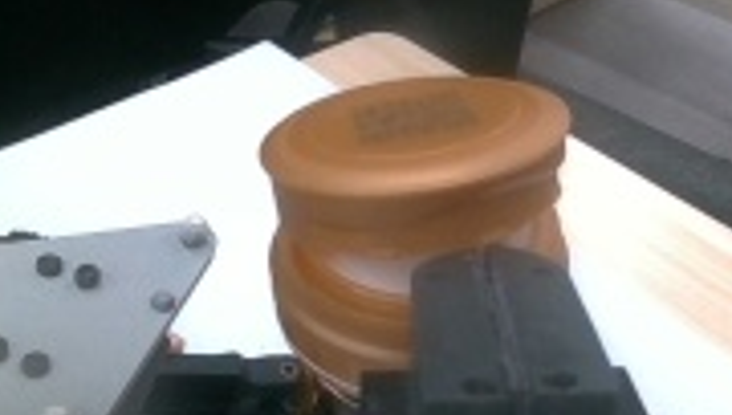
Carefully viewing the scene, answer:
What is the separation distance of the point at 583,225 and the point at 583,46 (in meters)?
1.491

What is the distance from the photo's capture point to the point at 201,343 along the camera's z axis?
0.408 m

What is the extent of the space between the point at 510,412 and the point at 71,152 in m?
0.483

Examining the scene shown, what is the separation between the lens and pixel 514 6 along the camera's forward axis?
142.7cm

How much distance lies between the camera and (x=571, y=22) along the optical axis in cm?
197.8

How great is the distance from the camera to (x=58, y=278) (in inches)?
5.96

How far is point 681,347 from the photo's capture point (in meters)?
0.401

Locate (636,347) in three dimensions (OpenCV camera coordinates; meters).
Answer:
(0.125, 0.065, 0.401)

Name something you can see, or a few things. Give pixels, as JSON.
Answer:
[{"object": "brown cap", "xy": [416, 148]}]

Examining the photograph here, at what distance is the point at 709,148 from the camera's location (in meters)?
1.625

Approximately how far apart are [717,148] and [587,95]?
10.94 inches

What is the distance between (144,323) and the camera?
0.152 m

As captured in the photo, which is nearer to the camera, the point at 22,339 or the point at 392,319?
the point at 392,319

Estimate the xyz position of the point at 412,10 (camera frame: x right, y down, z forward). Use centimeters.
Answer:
(7.3, -29.8, 136.6)

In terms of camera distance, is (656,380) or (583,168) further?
(583,168)

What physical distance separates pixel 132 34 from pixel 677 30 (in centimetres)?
125.7

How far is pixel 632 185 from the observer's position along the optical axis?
520mm

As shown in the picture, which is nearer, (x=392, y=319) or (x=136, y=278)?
(x=392, y=319)
